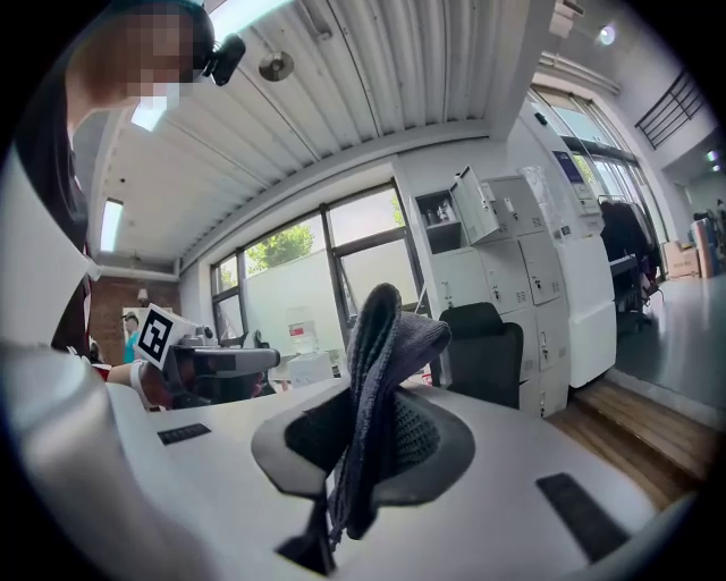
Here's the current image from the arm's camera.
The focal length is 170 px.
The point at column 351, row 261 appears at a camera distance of 2.07 m.
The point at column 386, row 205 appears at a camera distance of 1.96 m.
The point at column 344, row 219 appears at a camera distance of 2.10 m.
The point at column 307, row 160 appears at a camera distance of 1.69 m.
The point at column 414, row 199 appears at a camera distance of 1.09 m.
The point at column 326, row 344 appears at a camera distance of 2.06 m.
